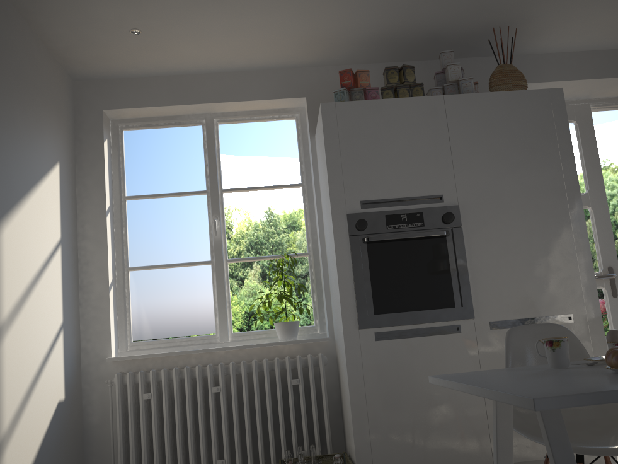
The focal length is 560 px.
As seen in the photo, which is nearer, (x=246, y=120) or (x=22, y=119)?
(x=22, y=119)

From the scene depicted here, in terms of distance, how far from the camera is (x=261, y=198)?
12.5 m

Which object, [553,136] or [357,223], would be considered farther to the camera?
[553,136]

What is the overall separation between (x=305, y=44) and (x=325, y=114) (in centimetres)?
59

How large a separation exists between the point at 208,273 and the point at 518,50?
2.49 metres

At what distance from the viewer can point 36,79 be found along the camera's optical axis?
118 inches

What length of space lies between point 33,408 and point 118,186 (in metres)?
1.53

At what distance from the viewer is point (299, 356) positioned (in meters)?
3.16

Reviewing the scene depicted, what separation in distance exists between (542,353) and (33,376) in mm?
2267

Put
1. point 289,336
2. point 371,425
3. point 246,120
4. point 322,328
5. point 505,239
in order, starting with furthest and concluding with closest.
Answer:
point 246,120, point 322,328, point 289,336, point 505,239, point 371,425

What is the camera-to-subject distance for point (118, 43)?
321cm

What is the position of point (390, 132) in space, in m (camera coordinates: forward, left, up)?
(3.07, -0.44, 0.54)

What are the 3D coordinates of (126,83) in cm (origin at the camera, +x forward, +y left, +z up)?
(360, 116, 94)

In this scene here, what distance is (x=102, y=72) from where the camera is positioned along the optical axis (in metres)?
3.51

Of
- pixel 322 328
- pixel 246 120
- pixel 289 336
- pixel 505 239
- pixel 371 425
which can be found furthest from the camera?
pixel 246 120

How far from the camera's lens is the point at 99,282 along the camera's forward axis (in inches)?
131

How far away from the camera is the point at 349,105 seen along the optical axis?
10.1 feet

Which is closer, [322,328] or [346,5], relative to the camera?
[346,5]

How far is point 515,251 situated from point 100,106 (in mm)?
2641

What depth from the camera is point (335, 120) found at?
307 cm

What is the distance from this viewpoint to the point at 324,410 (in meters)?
3.11

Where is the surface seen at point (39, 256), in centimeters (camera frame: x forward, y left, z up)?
(281, 135, -13)

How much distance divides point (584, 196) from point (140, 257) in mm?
3065
